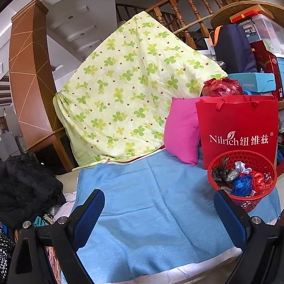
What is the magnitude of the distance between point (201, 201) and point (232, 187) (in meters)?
0.156

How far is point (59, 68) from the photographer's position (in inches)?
111.77

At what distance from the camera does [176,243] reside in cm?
36.2

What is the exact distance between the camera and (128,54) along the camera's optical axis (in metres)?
1.244

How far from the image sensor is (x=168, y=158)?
956 mm

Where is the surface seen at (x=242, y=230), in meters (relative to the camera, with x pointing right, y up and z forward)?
(0.056, -0.050, 0.054)

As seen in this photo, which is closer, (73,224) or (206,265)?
(73,224)

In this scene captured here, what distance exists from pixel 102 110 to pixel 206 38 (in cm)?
143.5

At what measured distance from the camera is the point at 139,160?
43.11 inches

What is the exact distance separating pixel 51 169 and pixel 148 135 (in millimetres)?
1001

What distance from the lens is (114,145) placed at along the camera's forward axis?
4.044 ft

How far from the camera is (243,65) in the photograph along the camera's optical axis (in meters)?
0.692

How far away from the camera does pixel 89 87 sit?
1.260m

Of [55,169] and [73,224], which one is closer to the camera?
[73,224]

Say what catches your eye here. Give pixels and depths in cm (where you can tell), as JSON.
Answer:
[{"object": "red Nilrich paper bag", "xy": [239, 132], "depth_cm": 50.7}, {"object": "red mesh basket", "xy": [247, 204]}, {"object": "pink cushion", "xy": [181, 132], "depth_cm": 84.7}, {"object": "blue towel", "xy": [154, 215], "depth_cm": 53.1}, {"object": "green-leaf quilt", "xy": [126, 86], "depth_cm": 130.2}, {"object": "blue bag", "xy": [241, 186], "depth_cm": 34.8}]

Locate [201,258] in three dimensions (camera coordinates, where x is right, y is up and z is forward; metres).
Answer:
(0.170, -0.350, 0.298)

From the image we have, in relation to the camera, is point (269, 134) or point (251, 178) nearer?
point (251, 178)

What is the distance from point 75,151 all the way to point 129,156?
0.586 m
